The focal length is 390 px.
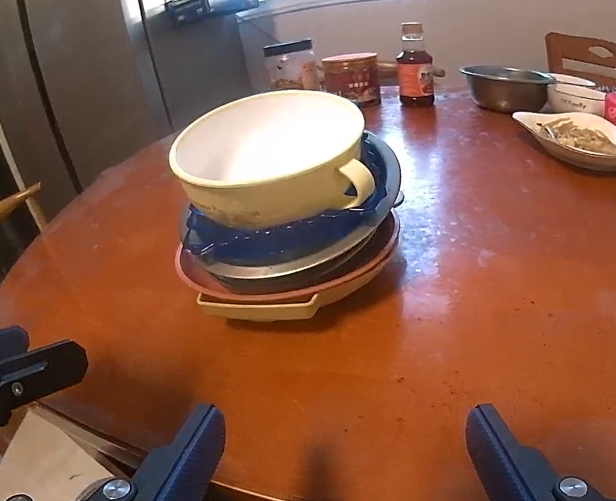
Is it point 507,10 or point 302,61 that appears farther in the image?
point 507,10

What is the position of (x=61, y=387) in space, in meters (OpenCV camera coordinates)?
(-0.103, 0.051, 0.128)

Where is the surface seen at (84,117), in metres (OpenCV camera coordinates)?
(-0.749, -0.464, 1.089)

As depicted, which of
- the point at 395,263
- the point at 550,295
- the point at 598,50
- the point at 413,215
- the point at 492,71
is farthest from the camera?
the point at 598,50

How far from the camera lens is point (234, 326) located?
0.804 ft

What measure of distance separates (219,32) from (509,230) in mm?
1368

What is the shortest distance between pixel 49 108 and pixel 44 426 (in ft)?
3.900

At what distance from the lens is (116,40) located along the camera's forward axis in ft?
2.950

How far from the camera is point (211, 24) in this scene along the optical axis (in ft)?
3.983

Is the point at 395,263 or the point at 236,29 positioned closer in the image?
the point at 395,263

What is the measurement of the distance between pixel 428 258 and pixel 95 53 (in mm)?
1174

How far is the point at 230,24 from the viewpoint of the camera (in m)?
1.328

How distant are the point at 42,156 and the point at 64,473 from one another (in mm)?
1169

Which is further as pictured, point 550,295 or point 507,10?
point 507,10

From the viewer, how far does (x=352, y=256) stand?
0.212 metres

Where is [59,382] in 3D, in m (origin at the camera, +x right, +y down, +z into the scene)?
(-0.103, 0.049, 0.128)

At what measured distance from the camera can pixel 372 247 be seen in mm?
221

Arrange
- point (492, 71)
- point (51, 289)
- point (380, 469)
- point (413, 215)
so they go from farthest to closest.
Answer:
point (492, 71) → point (51, 289) → point (413, 215) → point (380, 469)

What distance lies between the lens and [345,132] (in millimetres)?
213

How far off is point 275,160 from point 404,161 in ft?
0.734

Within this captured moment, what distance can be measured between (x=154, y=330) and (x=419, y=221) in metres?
0.222

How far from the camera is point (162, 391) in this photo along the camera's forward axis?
210 mm

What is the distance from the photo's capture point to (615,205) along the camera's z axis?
0.286 meters
